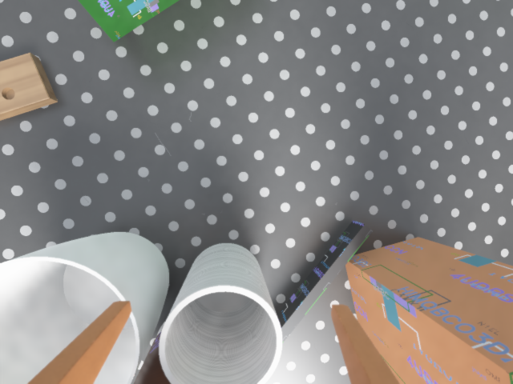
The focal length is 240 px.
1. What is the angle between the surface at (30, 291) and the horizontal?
85 degrees
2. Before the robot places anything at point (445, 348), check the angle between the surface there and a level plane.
90 degrees
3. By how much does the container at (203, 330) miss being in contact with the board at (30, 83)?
15.4 cm
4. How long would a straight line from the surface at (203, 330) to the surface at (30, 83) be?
20.8 cm
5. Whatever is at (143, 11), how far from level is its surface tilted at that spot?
90 degrees
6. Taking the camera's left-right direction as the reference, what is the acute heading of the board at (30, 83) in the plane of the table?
20 degrees
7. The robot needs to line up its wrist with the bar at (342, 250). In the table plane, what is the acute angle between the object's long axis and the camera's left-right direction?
50 degrees
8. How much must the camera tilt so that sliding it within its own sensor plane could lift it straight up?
83 degrees
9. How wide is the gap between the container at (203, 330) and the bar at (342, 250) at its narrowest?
2.4 cm
